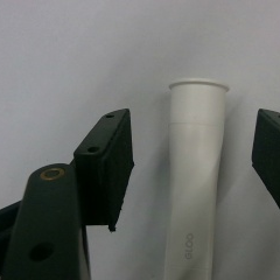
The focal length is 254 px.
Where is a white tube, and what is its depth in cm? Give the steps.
Location: (194, 175)
Edge pixels: (170, 178), (217, 180)
Span in pixels = √((217 - 170)² + (180 - 178)²) = 47 px
True span ≈ 2.0 cm
Distance = focal length · true span / span in pixels = 254 · 2.0 / 47 = 10.8 cm
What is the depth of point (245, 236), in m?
0.122
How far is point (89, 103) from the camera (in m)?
0.132
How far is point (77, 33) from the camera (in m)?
0.136
